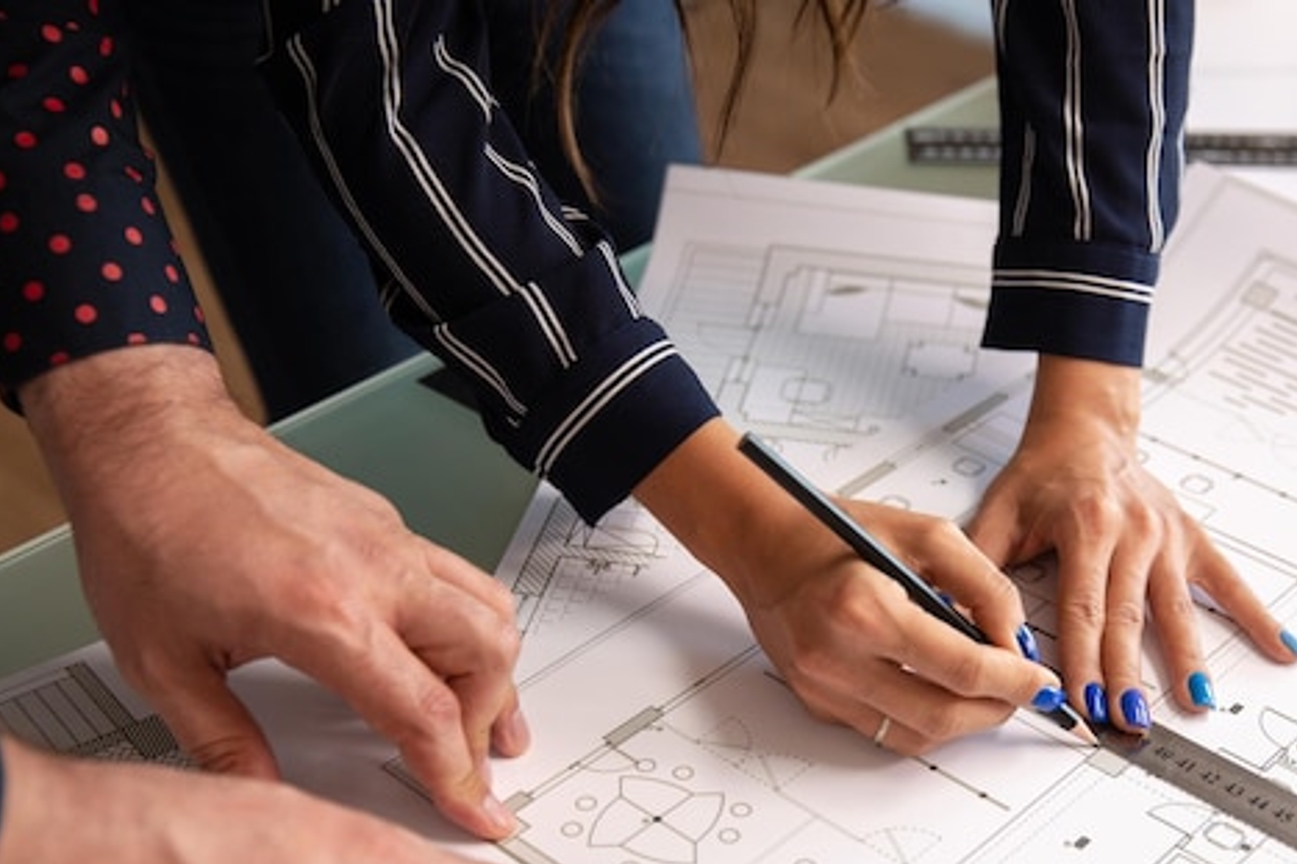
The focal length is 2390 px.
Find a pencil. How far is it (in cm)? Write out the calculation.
Location: (876, 554)
Endpoints: (742, 437), (1078, 726)
Apparent span = sqrt((1078 - 742)^2 + (726 - 437)^2) = 443 px
Real span: about 15.5 cm
Distance = focal length * real span / apparent span = 2390 * 15.5 / 443 = 83.6 cm
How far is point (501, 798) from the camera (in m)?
0.818
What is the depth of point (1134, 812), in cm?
81.6
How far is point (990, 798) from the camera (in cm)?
82.2
